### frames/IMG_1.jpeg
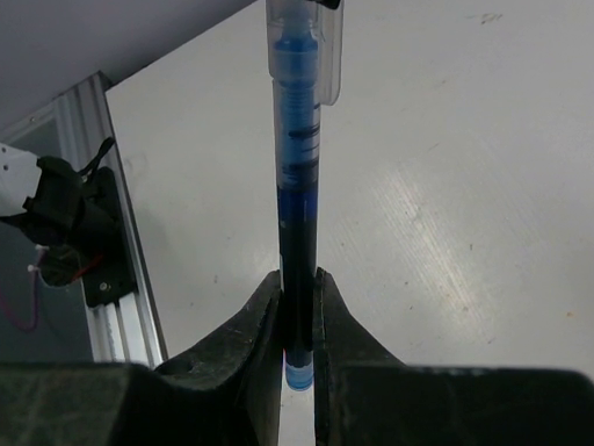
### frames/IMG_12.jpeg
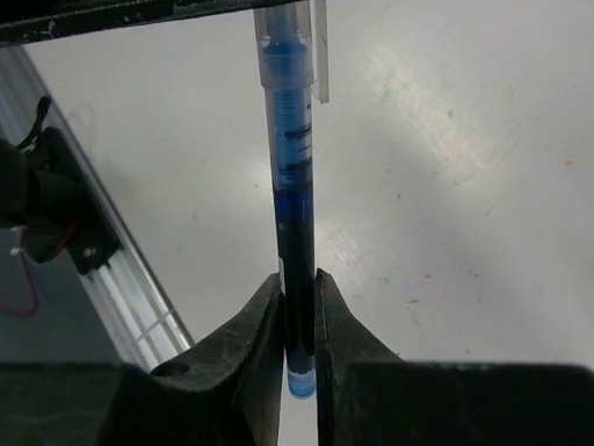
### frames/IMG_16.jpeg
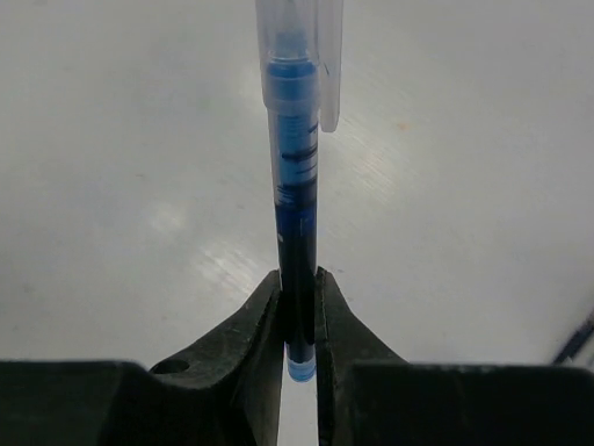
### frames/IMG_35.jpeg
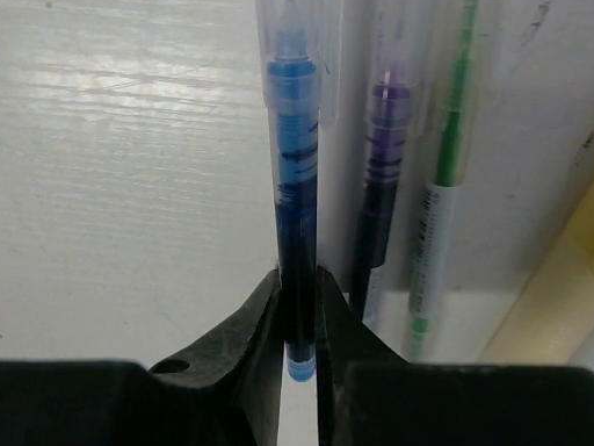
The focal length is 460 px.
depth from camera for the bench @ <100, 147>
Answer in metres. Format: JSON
{"estimate_m": 0.128}
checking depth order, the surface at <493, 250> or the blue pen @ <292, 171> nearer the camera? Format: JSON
{"estimate": "blue pen @ <292, 171>"}
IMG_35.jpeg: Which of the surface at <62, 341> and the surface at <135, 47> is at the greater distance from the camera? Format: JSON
{"estimate": "surface at <62, 341>"}
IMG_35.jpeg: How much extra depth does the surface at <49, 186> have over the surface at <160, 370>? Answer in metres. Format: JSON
{"estimate_m": 0.063}
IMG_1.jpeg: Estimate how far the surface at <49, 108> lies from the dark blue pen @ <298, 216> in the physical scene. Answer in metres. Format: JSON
{"estimate_m": 0.799}
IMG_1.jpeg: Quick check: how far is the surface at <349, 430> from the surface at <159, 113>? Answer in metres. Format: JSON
{"estimate_m": 0.708}
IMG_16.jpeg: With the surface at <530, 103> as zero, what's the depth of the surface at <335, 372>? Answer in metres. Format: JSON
{"estimate_m": -0.245}
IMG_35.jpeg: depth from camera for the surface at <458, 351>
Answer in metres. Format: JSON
{"estimate_m": 0.163}
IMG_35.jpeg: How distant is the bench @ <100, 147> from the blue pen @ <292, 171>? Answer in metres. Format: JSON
{"estimate_m": 0.061}
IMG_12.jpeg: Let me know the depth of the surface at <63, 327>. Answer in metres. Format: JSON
{"estimate_m": 0.590}
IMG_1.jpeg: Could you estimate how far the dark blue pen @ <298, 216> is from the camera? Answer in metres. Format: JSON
{"estimate_m": 0.106}
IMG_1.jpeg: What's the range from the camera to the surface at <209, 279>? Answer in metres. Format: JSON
{"estimate_m": 0.551}
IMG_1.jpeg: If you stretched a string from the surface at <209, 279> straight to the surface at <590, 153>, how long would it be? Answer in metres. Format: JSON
{"estimate_m": 0.440}
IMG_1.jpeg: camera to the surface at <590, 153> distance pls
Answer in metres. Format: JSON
{"estimate_m": 0.453}
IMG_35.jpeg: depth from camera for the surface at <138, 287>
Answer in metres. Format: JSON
{"estimate_m": 0.160}
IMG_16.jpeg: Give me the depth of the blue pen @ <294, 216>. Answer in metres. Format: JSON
{"estimate_m": 0.107}
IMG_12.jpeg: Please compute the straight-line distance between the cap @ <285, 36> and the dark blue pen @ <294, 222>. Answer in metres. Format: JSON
{"estimate_m": 0.041}
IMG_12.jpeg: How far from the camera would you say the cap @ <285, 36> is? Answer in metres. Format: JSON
{"estimate_m": 0.085}
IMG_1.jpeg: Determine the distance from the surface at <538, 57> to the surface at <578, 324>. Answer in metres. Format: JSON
{"estimate_m": 0.304}
